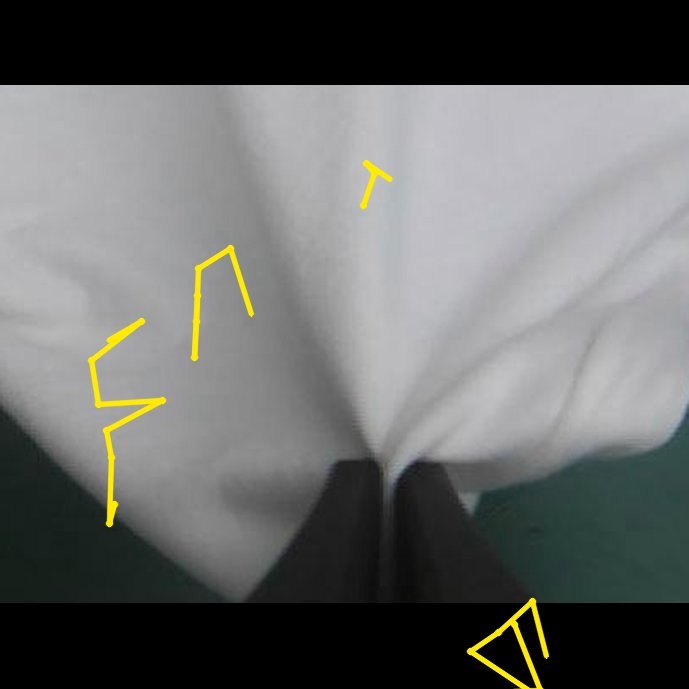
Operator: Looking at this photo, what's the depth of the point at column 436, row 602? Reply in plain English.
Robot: The camera sees the point at column 436, row 602 at a depth of 83 mm.
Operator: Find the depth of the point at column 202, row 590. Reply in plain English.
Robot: Looking through the camera, the point at column 202, row 590 is about 287 mm away.
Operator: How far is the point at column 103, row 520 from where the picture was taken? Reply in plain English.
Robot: Relative to the camera, the point at column 103, row 520 sits at a depth of 295 mm.
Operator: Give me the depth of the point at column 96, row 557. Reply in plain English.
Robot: In this image, the depth of the point at column 96, row 557 is roughly 293 mm.
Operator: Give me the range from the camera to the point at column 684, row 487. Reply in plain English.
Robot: Along the camera's viewing axis, the point at column 684, row 487 is 279 mm out.
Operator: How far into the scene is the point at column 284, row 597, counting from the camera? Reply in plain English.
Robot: The scene depth at the point at column 284, row 597 is 84 mm.
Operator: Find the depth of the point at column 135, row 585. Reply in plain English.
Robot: The point at column 135, row 585 appears at a camera distance of 290 mm.
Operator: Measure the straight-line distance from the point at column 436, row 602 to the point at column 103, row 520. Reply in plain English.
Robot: Taking depth into account, the point at column 436, row 602 and the point at column 103, row 520 are 233 mm apart.
